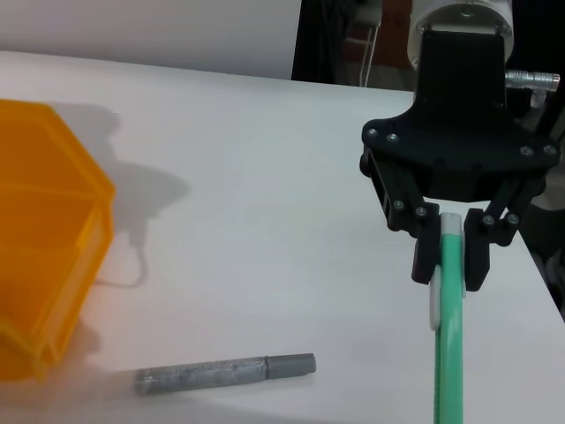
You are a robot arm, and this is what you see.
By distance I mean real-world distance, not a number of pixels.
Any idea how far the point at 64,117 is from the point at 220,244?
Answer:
9.0 in.
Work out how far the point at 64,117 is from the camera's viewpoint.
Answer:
21.0 in.
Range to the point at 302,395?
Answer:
13.3 in.
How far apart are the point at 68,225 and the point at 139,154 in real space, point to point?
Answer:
6.0 in.
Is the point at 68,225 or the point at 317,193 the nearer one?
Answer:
The point at 68,225.
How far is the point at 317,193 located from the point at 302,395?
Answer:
8.0 in.
